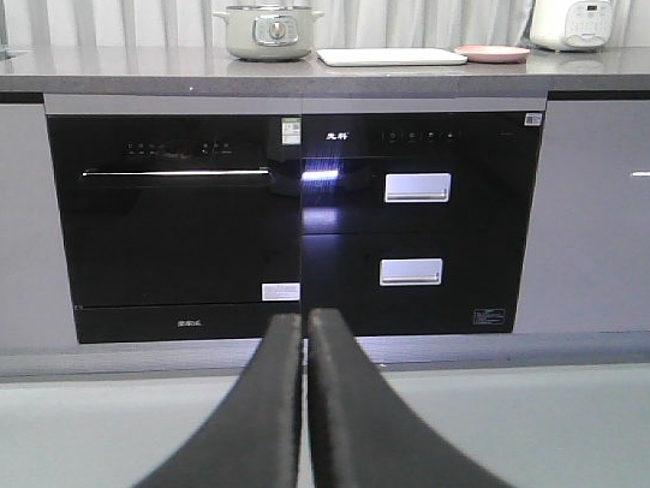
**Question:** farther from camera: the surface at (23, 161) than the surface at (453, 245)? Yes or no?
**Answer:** No

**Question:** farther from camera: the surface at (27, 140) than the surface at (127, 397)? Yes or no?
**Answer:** No

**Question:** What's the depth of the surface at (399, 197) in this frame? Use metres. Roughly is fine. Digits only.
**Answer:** 1.5

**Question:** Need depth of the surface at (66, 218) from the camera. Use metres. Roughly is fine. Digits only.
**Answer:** 1.4

